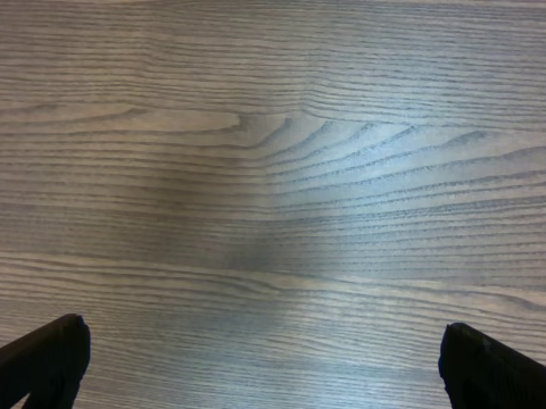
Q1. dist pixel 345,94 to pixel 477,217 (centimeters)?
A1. 13.8 centimeters

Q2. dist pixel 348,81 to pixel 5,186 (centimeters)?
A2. 28.7 centimeters

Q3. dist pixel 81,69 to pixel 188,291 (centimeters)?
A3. 19.5 centimeters

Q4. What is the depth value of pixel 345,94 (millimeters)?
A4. 280 millimeters

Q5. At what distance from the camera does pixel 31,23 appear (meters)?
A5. 0.285 meters

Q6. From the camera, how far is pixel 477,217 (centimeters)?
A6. 28.4 centimeters

